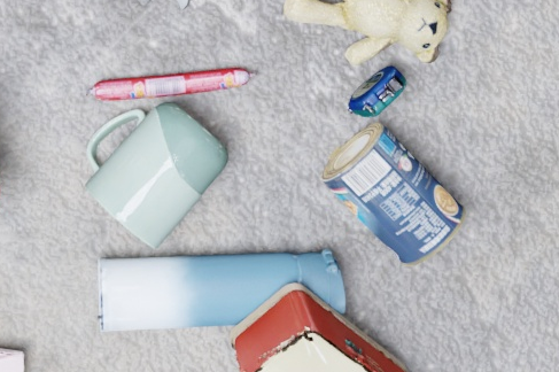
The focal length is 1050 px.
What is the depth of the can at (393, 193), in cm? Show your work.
Edges: (342, 144), (441, 246)
True size parallel to the image plane ≈ 12.7 cm
Size in pixels = sqrt((441 - 342)^2 + (246 - 144)^2) = 142 px
Depth = focal length * true size / size in pixels = 1050 * 12.7 / 142 = 93.9 cm
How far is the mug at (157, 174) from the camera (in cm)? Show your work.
Edges: (189, 113), (105, 211)
True size parallel to the image plane ≈ 11.2 cm
Size in pixels = sqrt((189 - 105)^2 + (211 - 113)^2) = 129 px
Depth = focal length * true size / size in pixels = 1050 * 11.2 / 129 = 91.2 cm
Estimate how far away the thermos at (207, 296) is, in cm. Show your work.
Edges: (99, 296), (345, 286)
True size parallel to the image plane ≈ 21.8 cm
Size in pixels = sqrt((345 - 99)^2 + (296 - 286)^2) = 246 px
Depth = focal length * true size / size in pixels = 1050 * 21.8 / 246 = 93.0 cm
